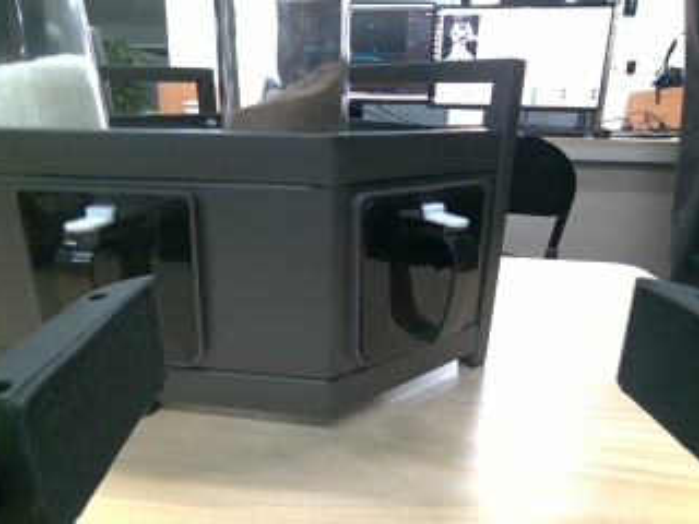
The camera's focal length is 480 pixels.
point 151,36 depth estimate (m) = 4.11
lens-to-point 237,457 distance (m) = 0.22
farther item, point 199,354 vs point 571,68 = point 571,68
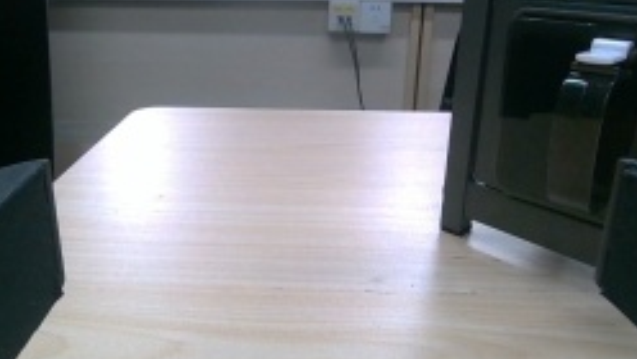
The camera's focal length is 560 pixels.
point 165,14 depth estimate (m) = 1.41
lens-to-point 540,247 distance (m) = 0.30
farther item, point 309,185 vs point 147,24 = point 147,24
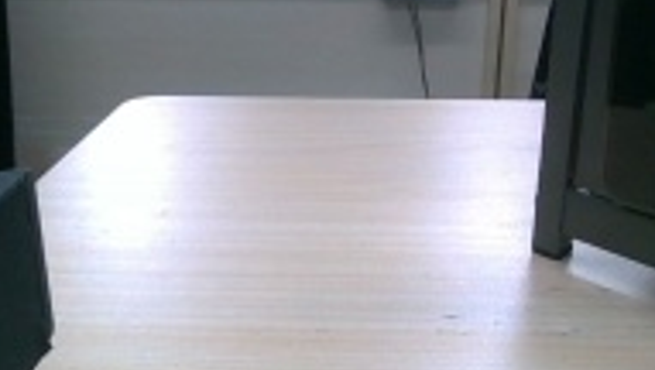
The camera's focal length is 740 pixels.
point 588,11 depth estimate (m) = 0.27
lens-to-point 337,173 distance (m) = 0.41
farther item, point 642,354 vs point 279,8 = point 279,8
